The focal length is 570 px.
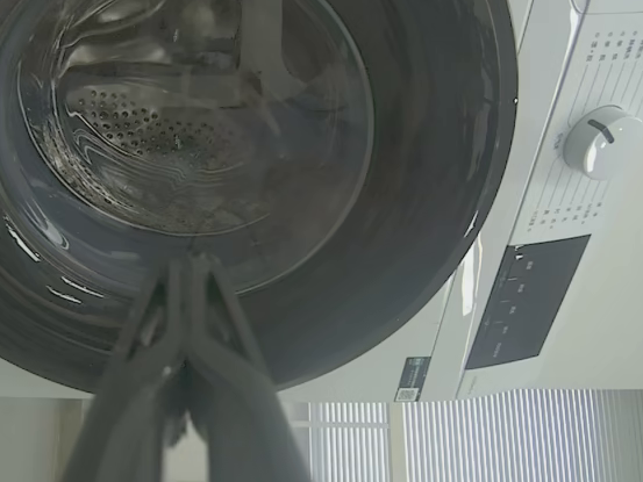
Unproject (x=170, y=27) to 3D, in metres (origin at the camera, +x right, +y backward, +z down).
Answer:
(-0.118, -0.431, -0.168)

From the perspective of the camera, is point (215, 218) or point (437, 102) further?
point (215, 218)

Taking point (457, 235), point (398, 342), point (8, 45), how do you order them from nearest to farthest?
point (8, 45), point (457, 235), point (398, 342)

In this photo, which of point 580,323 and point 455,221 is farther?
point 580,323

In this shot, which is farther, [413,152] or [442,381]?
[442,381]

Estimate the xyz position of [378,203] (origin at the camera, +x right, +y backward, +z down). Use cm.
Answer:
(4.3, -47.2, -2.9)

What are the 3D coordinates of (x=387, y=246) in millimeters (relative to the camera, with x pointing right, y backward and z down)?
(51, -483, 5)

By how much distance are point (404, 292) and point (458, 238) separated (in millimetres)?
63

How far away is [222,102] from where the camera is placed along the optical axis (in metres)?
0.469

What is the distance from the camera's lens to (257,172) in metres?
0.498

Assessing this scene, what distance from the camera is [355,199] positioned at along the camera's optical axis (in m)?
0.478

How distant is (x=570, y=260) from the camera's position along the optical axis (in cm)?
59.0

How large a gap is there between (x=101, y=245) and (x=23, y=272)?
81 millimetres

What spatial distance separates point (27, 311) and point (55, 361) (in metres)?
0.056

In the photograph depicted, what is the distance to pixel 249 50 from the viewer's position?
0.441 meters

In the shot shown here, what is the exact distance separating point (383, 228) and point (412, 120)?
91mm

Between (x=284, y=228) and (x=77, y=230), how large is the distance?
192 millimetres

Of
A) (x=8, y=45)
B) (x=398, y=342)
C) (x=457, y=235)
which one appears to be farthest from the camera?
(x=398, y=342)

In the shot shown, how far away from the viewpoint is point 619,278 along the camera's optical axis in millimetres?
625

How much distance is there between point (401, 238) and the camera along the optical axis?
1.568 feet

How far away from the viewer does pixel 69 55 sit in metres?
0.430

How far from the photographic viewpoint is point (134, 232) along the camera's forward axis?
53.2cm

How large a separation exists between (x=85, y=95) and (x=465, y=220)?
0.324 metres
